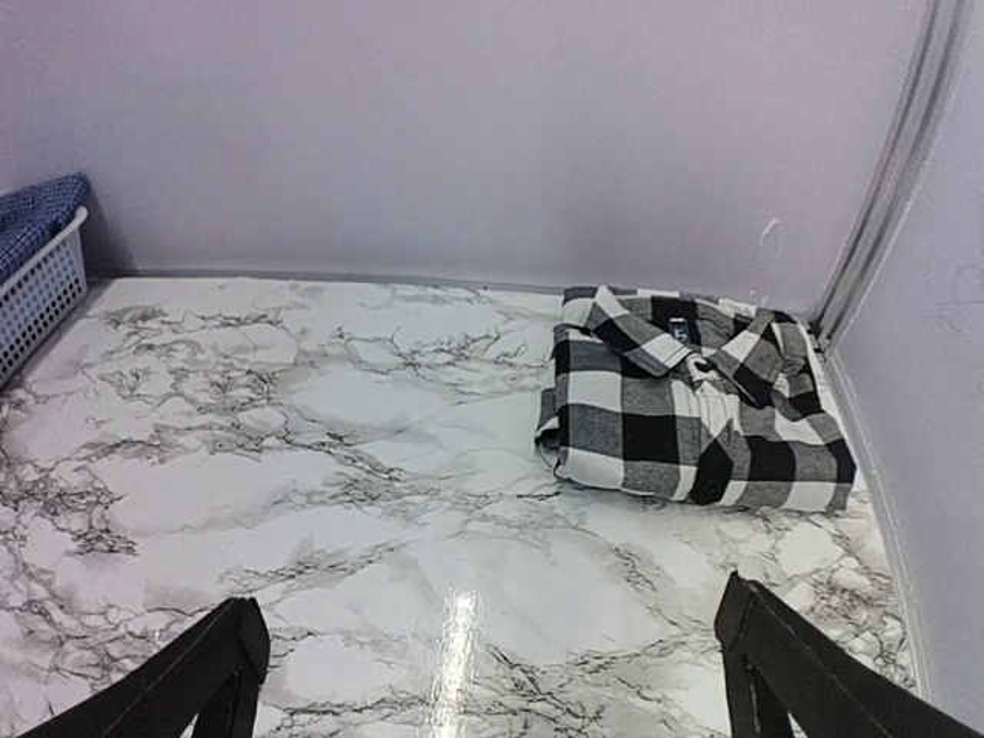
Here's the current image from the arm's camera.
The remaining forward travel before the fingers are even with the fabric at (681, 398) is 24 cm.
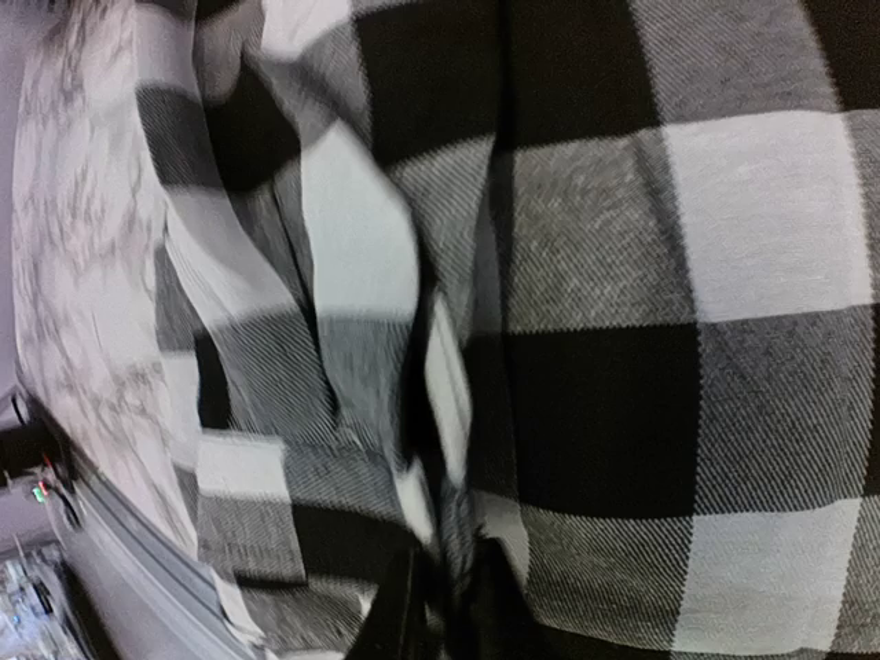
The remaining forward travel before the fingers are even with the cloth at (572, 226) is 3 cm.
